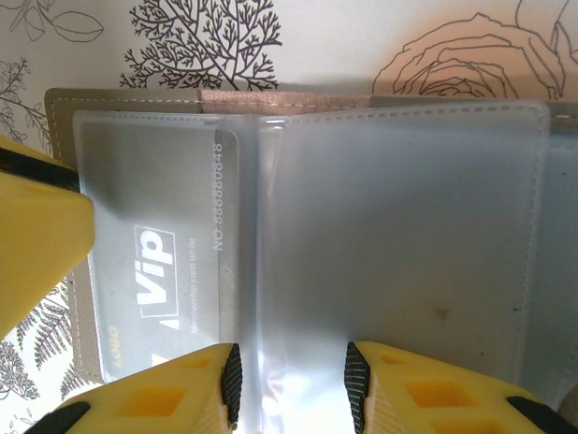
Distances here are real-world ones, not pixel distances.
The estimated distance from pixel column 23, row 272 to pixel column 403, row 385 is 3.2 inches.
The 3D distance between pixel column 491, row 244 and pixel column 56, row 312 comes to 6.3 inches.
Seen from the camera, of pixel column 166, row 169 and pixel column 96, row 355 the further one is pixel column 96, row 355.
Straight-line distance, pixel column 96, row 355 to pixel column 166, row 169: 3.1 inches.
